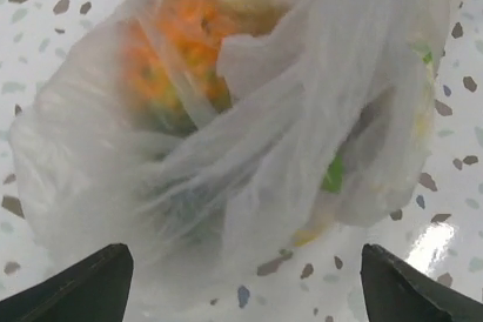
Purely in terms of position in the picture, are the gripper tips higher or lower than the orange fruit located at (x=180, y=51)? lower
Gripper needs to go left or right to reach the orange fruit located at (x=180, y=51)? left
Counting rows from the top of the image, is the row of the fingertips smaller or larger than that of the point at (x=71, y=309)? smaller
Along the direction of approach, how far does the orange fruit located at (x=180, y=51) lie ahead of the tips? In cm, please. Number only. 16.7
